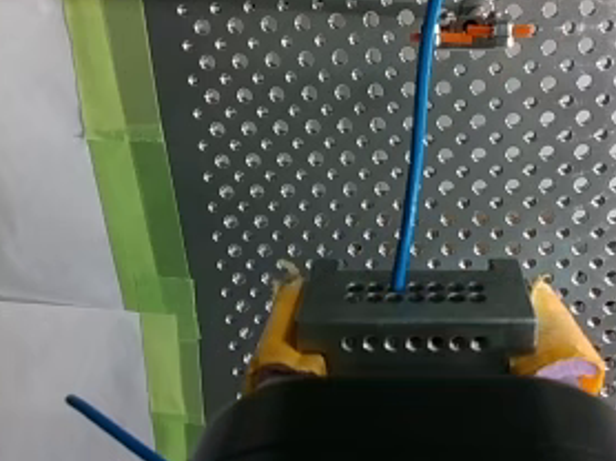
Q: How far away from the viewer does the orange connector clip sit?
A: Its depth is about 22.2 cm.
